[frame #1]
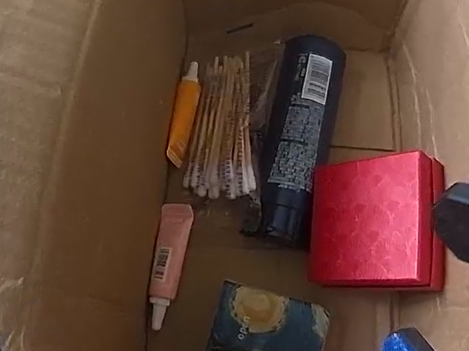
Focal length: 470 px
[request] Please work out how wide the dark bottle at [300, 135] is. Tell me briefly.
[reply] For the dark bottle at [300, 135], the width is 40 mm.
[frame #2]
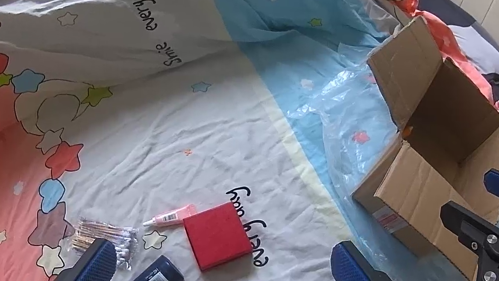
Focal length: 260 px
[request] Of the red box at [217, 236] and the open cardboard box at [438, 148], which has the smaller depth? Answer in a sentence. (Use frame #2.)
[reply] Of the red box at [217, 236] and the open cardboard box at [438, 148], nearest the camera position is the red box.
